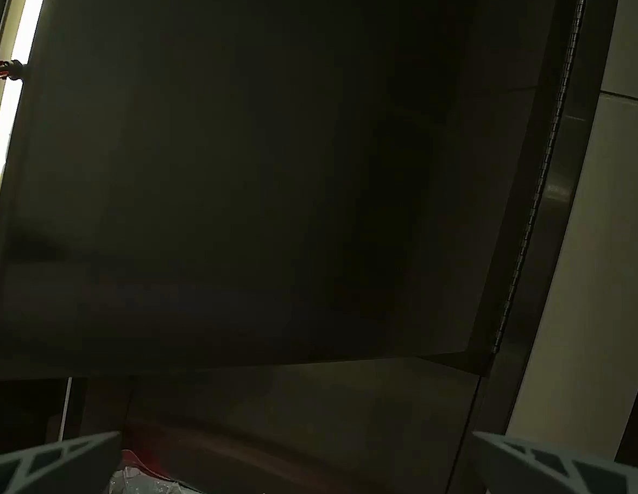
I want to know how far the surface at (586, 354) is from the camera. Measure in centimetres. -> 41.8 cm.
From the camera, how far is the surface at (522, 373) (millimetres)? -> 430 mm.
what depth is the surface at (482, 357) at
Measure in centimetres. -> 44.0 cm.
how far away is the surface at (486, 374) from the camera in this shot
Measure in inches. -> 17.2 in.
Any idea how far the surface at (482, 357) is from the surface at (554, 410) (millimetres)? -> 73 mm.
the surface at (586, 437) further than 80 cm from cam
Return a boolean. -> False
